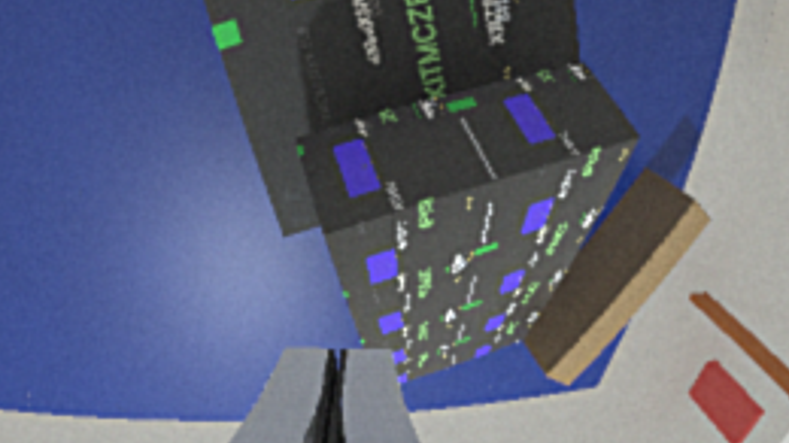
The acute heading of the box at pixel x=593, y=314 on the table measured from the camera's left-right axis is 53 deg.
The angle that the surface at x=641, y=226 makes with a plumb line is 0 deg.
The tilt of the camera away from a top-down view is 31 deg.
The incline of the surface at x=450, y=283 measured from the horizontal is 30 deg.
